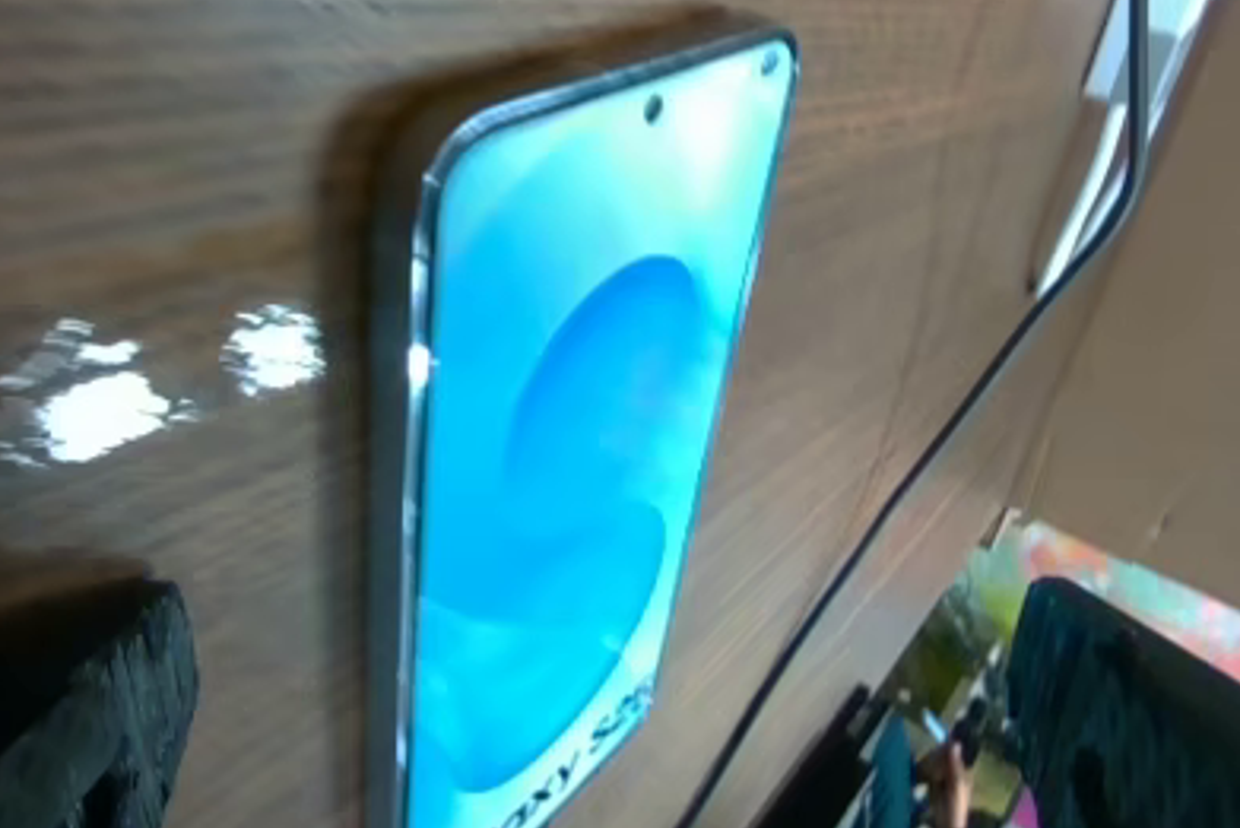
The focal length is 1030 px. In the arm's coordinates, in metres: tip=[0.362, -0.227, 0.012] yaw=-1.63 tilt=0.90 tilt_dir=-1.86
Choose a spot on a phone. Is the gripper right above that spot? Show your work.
Phone: pixel (581, 172)
Where the gripper would land: (401, 494)
Offset right in the picture ≈ 0.029 m
Offset up in the picture ≈ 0.027 m
Picture right, in the arm's axes = (cos(yaw), sin(yaw)) = (cos(-1.63), sin(-1.63)) = (-0.059, -0.998)
Picture up, in the arm's axes = (-sin(yaw), cos(yaw)) = (0.998, -0.059)
Move = offset right × picture right + offset up × picture up = 0.029 × (-0.059, -0.998) + 0.027 × (0.998, -0.059) = (0.025, -0.031) m
Goal = tip + move = (0.362, -0.227) + (0.025, -0.031) = (0.387, -0.258) m
Length of the move = √(0.025² + (-0.031)²) = 0.040 m
Lined up (within 0.02 m)? 0.040 ≥ 0.02, so no
